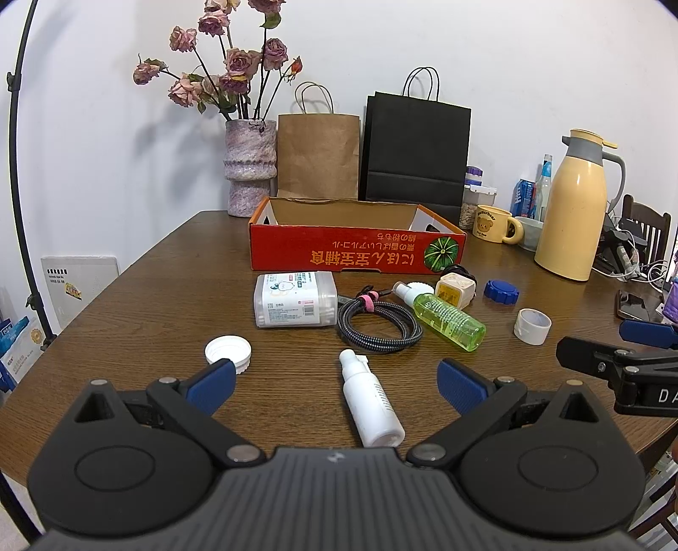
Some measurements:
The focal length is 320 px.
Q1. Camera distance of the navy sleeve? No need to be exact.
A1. Can't see any navy sleeve

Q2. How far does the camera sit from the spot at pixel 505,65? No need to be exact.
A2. Around 686mm

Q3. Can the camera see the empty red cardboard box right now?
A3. Yes

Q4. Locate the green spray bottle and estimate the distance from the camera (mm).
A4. 445,316, 318mm

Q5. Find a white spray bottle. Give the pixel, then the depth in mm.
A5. 371,400, 205mm

